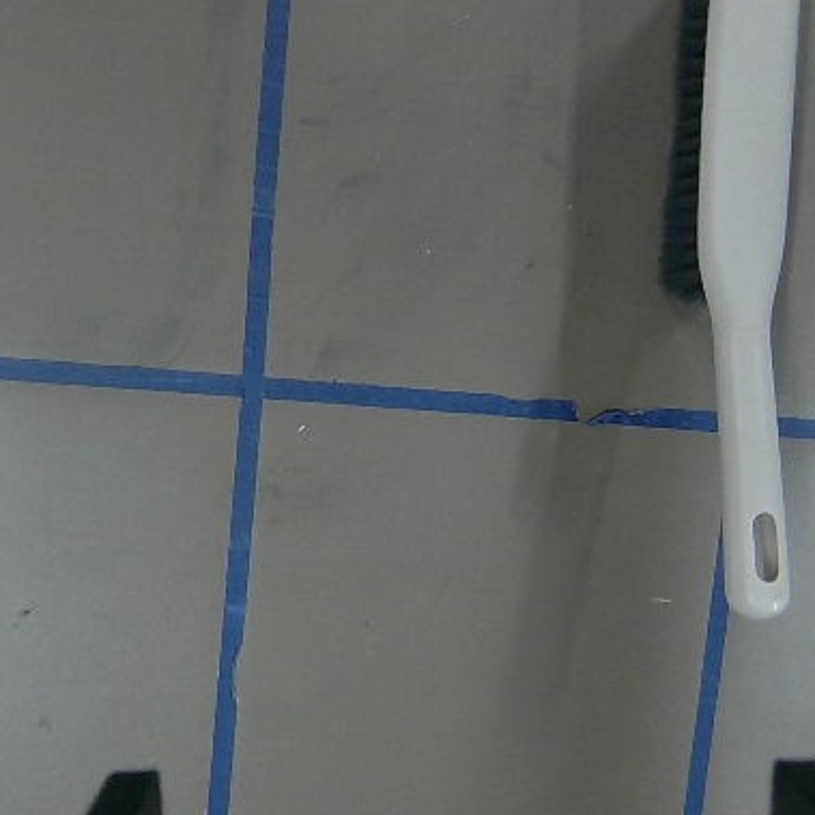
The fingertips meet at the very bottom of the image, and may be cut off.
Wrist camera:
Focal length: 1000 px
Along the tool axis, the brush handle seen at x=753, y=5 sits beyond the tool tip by 28 cm.
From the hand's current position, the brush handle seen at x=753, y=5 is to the right.
